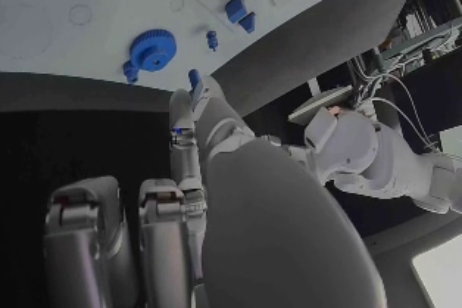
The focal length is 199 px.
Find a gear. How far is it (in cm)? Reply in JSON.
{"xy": [152, 50], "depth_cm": 21.0}
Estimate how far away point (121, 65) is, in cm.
21.9
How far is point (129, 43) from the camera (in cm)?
19.5
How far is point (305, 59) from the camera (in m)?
0.506
